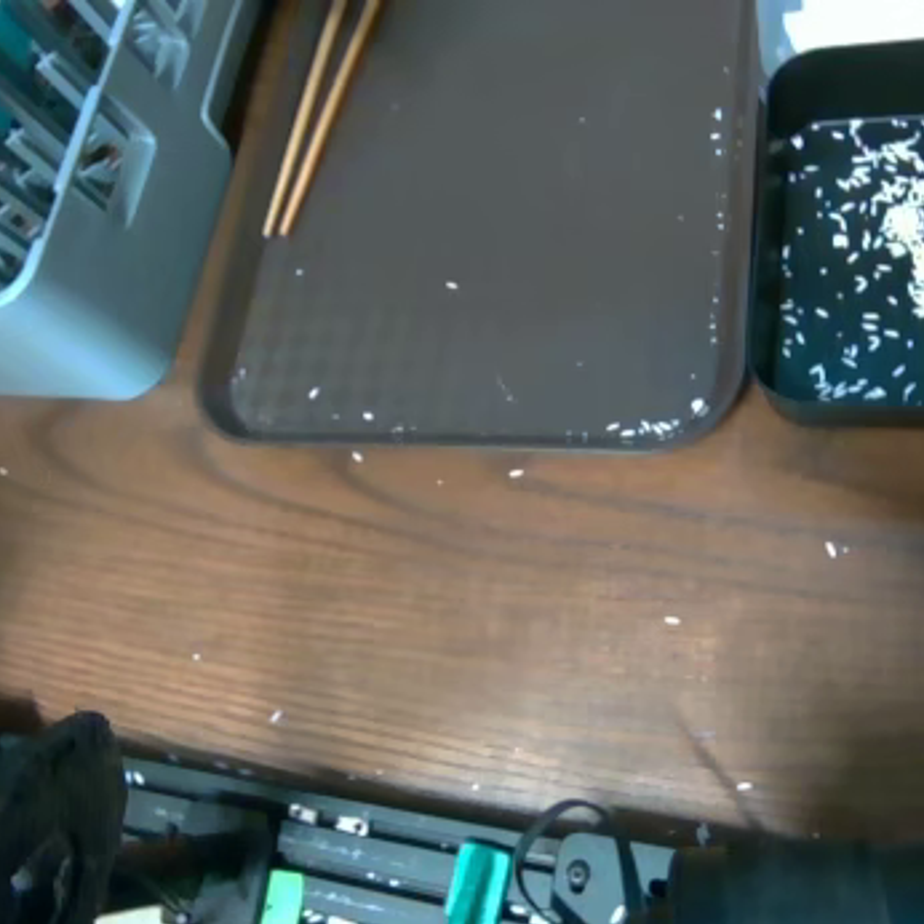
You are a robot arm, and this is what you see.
Operator: what's the forward distance to the black tray @ <839, 319> from the fingertips along the gripper's axis
In centimeters, please. Round it.
Robot: 32 centimeters
Operator: how far is the dark brown serving tray @ <495, 303> away from the gripper tips
In centimeters, please. Round it.
Robot: 38 centimeters
Operator: hmm, the black tray @ <839, 319>... left of my hand or right?
Robot: Right
